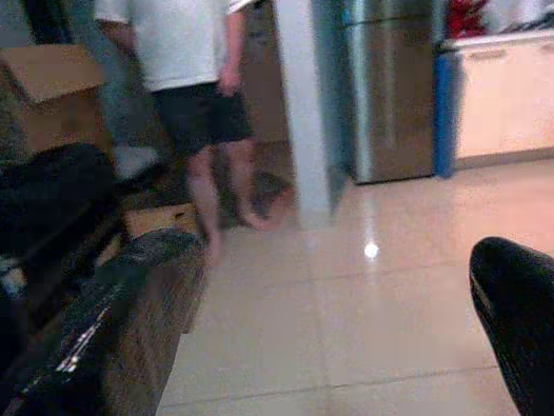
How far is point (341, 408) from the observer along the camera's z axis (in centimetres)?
101.3

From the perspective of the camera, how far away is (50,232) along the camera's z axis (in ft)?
3.078

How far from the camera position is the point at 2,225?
913mm

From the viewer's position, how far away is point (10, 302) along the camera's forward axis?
84.2cm

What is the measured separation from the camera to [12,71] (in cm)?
110.6

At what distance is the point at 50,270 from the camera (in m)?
0.923

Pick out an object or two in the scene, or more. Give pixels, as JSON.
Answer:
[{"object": "steel fridge", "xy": [388, 68]}, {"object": "white pillar", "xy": [302, 80]}, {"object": "person", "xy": [186, 58]}]

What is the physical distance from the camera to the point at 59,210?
3.113 ft

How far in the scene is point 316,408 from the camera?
102.6cm
